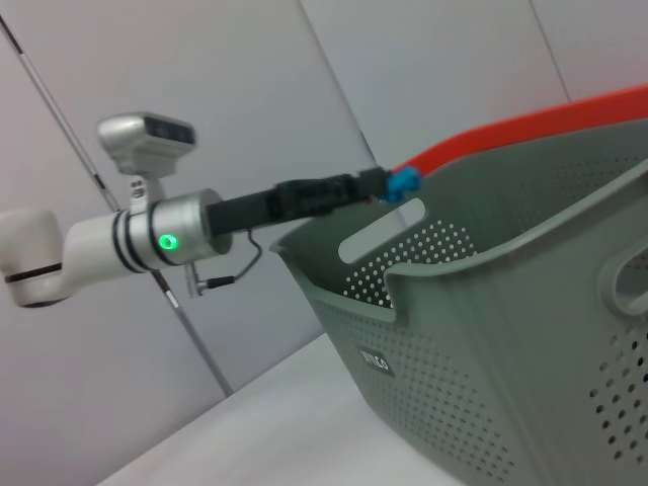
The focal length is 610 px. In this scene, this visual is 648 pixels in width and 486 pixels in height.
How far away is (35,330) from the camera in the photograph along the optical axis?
0.787 meters

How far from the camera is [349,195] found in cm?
48.1

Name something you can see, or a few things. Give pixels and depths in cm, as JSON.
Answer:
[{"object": "bin", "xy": [486, 335], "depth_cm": 32.1}]

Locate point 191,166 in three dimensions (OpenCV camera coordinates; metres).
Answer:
(-0.189, -0.107, 0.839)

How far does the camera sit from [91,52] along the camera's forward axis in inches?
30.92

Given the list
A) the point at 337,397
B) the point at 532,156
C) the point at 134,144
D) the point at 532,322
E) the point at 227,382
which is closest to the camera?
the point at 532,322

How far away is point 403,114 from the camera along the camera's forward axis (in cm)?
81.7

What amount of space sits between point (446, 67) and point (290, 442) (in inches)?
17.92

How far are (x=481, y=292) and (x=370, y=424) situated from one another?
342 mm

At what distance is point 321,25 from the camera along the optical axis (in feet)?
2.854

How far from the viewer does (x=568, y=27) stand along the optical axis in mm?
556

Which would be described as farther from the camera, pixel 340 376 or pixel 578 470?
pixel 340 376

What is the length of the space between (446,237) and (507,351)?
0.367 metres

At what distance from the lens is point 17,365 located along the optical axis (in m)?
0.784

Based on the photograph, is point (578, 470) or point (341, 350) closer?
point (578, 470)

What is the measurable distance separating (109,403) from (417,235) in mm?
475

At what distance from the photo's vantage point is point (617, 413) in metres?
0.339

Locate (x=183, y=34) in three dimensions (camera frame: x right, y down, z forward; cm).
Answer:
(-19.5, -28.0, 82.4)
